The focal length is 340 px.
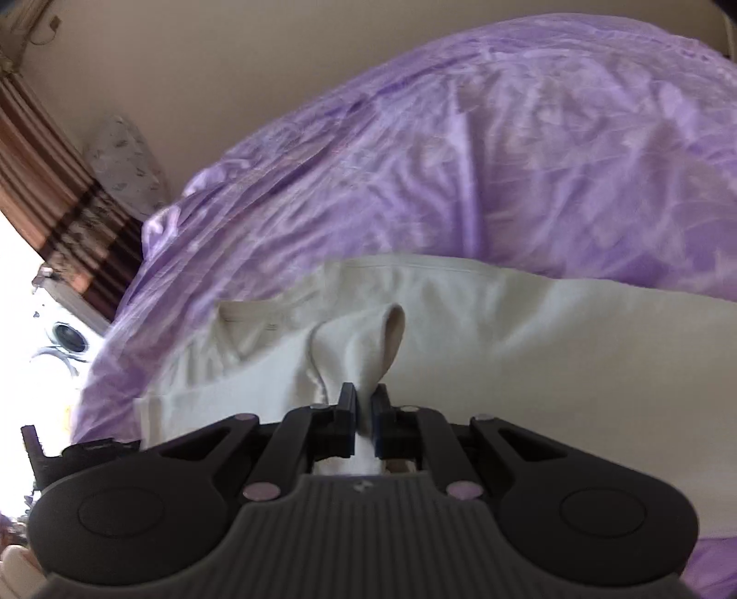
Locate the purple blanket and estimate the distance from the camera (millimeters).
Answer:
(460, 161), 368 millimeters

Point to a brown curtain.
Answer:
[55,193]

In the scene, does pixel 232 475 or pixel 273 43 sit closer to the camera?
pixel 232 475

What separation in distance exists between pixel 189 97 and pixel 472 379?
1.91m

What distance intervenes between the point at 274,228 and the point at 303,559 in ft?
1.64

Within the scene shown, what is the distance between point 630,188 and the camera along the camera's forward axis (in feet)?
0.76

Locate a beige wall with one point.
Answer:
(184, 55)

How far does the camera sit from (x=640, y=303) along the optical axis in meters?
0.19

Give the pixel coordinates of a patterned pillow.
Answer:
(125,161)

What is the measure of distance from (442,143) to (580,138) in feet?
0.63

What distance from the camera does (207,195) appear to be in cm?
72.4

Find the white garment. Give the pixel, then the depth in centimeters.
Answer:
[506, 332], 24.2 centimeters

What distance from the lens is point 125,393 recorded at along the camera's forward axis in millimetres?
460

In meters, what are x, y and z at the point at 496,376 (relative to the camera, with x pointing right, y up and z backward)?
(0.092, -0.047, -0.228)

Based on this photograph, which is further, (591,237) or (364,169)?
(364,169)

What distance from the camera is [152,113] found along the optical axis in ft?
4.58

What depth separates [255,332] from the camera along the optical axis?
1.257ft

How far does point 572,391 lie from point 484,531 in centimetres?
18.7

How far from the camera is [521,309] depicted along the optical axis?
0.25 metres

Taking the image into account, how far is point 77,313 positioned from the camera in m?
1.56

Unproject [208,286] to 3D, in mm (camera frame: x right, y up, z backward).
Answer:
(-240, 35, -491)

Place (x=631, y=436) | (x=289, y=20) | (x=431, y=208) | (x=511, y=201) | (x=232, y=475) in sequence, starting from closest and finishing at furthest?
(x=232, y=475) → (x=631, y=436) → (x=511, y=201) → (x=431, y=208) → (x=289, y=20)
